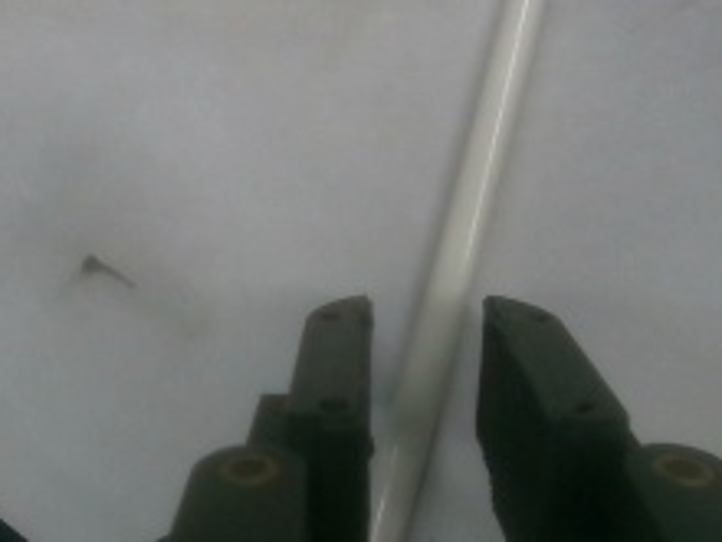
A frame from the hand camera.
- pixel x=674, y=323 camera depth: 11.7 centimeters
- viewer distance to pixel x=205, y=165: 11.7 centimeters
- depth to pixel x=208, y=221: 11.8 centimeters
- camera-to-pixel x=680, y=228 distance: 11.6 centimeters
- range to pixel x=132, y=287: 11.9 centimeters
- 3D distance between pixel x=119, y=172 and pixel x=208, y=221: 1.7 centimeters
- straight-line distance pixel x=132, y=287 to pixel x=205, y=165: 2.4 centimeters
